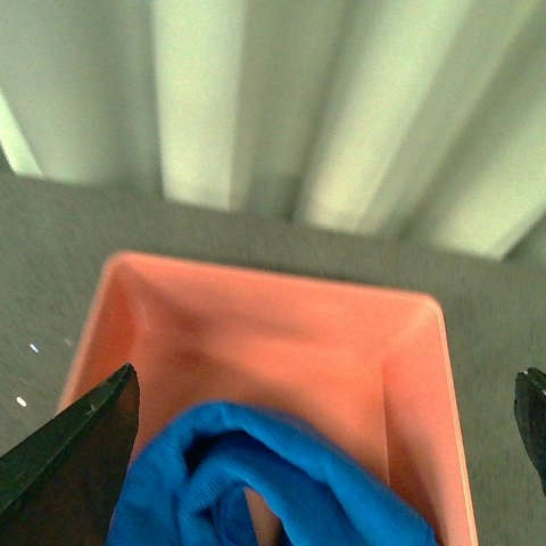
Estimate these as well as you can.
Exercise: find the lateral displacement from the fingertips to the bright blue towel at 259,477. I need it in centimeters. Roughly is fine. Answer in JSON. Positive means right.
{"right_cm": -2}
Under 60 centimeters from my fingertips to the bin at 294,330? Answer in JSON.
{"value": true}
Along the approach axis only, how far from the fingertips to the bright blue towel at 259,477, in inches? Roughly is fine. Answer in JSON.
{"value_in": 4}
